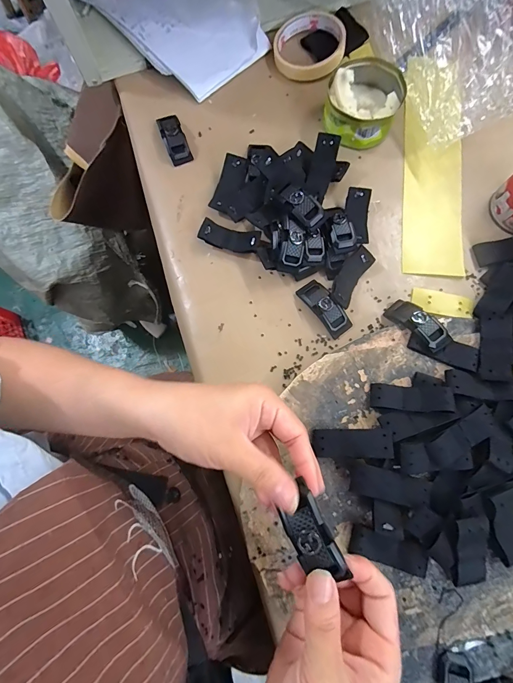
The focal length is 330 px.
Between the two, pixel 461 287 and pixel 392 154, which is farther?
pixel 392 154

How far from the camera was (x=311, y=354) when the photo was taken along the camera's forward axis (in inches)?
13.41

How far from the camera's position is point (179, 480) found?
14.12 inches

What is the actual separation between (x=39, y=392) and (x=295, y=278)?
259mm

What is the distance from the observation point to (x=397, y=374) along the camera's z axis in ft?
1.049

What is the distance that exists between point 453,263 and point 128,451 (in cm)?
40.7

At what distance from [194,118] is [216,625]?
1.875 ft

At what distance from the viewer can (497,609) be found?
0.906 feet

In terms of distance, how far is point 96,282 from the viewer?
0.774m

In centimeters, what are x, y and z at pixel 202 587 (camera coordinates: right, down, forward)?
(-5.3, 24.2, 32.5)

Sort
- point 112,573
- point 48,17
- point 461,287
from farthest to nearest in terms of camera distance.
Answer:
point 48,17 → point 461,287 → point 112,573

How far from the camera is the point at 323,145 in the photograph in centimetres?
36.4

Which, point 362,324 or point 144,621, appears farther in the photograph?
point 362,324

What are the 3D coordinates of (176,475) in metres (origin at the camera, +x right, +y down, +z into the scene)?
(-0.087, 0.147, 0.361)

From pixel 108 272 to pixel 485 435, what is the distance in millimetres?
788

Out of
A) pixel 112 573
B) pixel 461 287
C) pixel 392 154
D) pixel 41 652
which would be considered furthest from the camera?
pixel 392 154

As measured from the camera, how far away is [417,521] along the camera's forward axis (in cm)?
27.1

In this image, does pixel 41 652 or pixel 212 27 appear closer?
pixel 41 652

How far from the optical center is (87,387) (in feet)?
0.787

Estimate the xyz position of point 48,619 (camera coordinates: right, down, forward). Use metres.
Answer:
(-0.106, 0.141, 0.168)

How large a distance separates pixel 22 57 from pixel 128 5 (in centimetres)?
118.3

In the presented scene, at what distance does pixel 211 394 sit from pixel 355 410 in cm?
15.7

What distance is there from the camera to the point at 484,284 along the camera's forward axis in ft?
1.162
